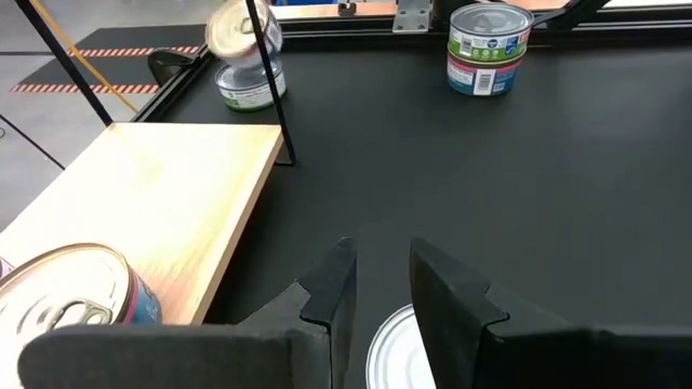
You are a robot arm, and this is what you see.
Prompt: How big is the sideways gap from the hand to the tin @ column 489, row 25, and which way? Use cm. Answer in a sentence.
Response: Measured sideways from the fingers, the position of the tin @ column 489, row 25 is 14.0 centimetres to the right.

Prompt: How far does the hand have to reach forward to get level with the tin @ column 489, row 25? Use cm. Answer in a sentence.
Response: In the pointing direction, the distance still to close between the jaws and the tin @ column 489, row 25 is 32.0 centimetres.

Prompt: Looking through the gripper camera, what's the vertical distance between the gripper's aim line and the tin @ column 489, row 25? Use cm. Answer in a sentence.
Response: The vertical component of the tin @ column 489, row 25's offset from the gripper axis, in the wrist image, is 10.2 centimetres up.

